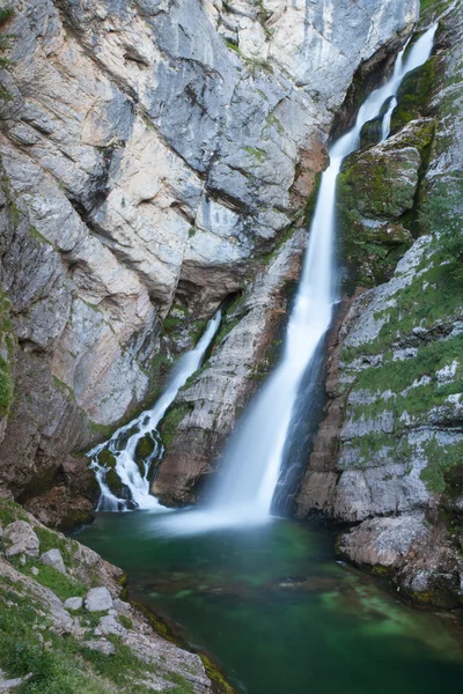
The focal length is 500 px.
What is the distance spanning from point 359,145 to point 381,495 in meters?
19.3

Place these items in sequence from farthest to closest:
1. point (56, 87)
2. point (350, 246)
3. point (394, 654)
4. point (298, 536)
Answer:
1. point (350, 246)
2. point (56, 87)
3. point (298, 536)
4. point (394, 654)

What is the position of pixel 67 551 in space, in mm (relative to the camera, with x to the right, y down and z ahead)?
(-2838, 3540, 8688)

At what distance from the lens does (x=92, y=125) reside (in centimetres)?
1823

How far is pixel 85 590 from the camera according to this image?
7395mm

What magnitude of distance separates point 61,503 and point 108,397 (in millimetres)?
5124

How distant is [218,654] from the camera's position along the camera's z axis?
7688mm

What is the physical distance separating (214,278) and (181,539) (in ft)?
41.4

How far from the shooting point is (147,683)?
5555mm

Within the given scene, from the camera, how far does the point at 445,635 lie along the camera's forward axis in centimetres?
836

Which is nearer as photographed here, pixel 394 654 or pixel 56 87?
pixel 394 654

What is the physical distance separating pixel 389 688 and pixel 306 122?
78.7 feet

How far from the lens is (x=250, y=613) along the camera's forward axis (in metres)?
9.09

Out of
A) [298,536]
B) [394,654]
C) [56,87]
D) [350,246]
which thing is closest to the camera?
[394,654]

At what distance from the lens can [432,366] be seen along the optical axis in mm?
13086

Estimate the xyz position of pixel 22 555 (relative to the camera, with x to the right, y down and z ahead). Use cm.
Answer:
(-310, 310, 743)

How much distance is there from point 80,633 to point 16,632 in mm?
1153

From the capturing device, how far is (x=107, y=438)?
1873 cm

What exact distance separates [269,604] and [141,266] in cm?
1387

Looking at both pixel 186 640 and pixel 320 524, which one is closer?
pixel 186 640

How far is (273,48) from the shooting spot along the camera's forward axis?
976 inches

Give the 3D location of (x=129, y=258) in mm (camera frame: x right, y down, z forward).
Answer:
(-3991, -3450, 19531)

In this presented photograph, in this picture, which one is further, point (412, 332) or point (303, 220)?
point (303, 220)
